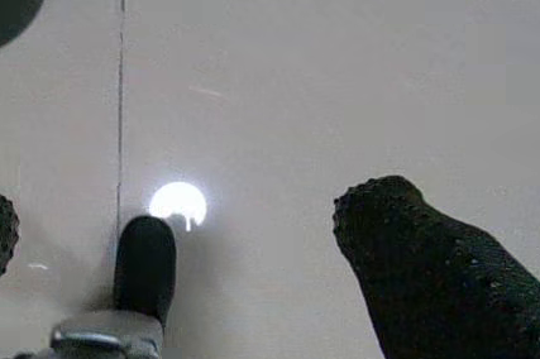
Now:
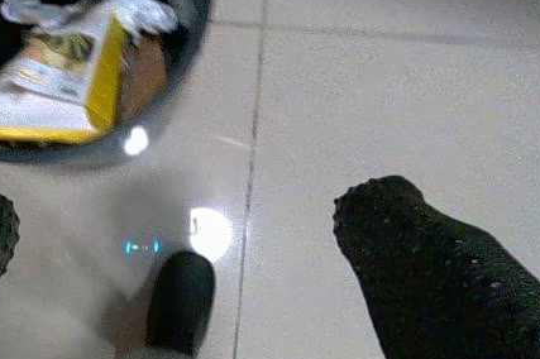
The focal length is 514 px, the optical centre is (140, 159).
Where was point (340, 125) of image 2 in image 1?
out of view
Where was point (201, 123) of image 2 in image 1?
[72, 4]
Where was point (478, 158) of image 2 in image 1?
[332, 14]
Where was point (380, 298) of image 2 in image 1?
on the gripper
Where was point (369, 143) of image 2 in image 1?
[231, 9]
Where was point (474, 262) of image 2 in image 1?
on the gripper
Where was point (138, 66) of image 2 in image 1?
out of view
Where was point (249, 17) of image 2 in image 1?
out of view
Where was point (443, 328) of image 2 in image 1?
on the gripper
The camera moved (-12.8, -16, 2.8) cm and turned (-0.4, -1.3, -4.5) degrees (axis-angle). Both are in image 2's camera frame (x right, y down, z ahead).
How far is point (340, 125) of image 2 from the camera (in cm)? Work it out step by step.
Match in image 1: out of view, so can't triangulate
Depth by eye ~ 60.2 cm
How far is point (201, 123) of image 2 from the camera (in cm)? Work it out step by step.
Match in image 1: (72, 4)
Lens distortion: small
With the camera's turn undone = (72, 4) rotated by (0.4, 1.3, 4.5) degrees = (96, -4)
Shift in y = -4 - 123 = -127 px
Pixels from centre = -4 - 159 = -163 px
Depth = (focal length * move down - pixels from centre * move ahead) / shift = (514 * (-16) - (-163) * 2.8) / (-127) = (-8224 - (-456.4)) / (-127) = -7767.6 / (-127) = 61.2 cm
